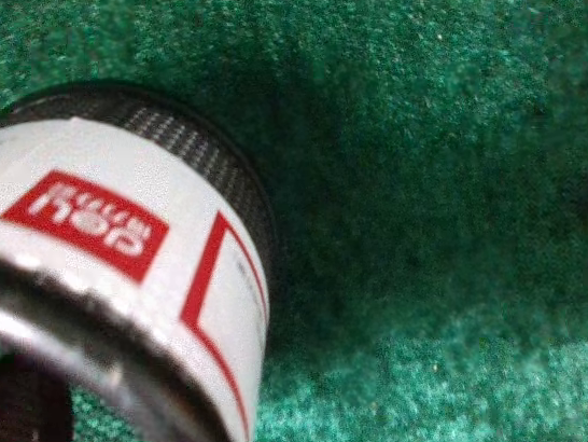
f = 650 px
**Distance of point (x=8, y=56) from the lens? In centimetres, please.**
About 15.6 centimetres.

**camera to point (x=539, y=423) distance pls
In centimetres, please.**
About 19.5 centimetres.

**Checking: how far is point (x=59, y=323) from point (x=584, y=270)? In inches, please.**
About 5.7 inches.

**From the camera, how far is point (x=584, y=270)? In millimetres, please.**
About 176 millimetres.

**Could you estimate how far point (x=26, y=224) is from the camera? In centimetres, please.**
About 8.8 centimetres.

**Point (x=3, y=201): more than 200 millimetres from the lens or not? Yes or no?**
No.

